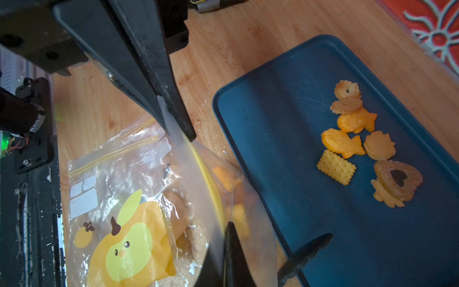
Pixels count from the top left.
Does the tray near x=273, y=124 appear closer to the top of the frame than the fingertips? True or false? true
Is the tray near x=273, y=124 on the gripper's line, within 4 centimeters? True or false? false
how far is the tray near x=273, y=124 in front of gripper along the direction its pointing 20.0 centimeters
